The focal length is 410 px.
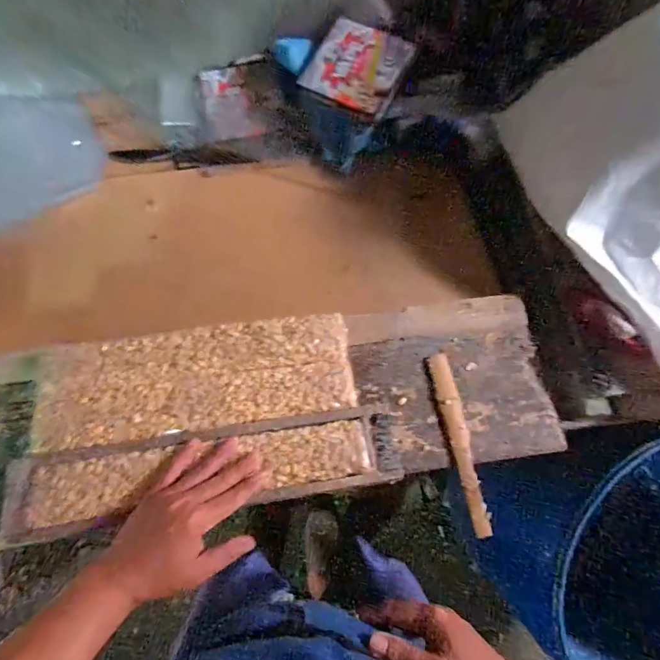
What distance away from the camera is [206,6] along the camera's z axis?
2.244 feet

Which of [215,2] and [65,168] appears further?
[65,168]

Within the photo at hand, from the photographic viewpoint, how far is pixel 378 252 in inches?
25.37

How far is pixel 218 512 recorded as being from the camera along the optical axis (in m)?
0.42

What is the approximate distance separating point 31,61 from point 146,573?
2.649 feet

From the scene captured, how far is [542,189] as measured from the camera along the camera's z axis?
0.58 m

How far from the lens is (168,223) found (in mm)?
663

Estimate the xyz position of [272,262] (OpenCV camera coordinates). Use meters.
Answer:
(-0.094, -0.109, 0.671)

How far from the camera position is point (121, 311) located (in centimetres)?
62.5

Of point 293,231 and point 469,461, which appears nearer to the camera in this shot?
point 469,461

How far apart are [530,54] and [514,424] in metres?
0.50

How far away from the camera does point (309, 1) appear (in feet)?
2.25

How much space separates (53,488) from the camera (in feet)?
1.44

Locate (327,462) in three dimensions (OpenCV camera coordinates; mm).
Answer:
(-3, 150, 460)

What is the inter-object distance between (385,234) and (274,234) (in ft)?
0.59

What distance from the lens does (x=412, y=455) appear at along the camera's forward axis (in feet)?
1.66

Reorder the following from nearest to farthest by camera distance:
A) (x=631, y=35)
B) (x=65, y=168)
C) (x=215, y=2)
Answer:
1. (x=631, y=35)
2. (x=215, y=2)
3. (x=65, y=168)

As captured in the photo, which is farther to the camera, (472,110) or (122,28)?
(122,28)

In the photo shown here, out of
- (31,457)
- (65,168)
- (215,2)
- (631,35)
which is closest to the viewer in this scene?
(31,457)

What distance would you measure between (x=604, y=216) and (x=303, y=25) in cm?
57.2

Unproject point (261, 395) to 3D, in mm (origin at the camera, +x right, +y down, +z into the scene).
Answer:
(-81, 78, 485)

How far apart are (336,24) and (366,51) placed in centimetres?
7.5

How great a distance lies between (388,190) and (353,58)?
21.1 cm
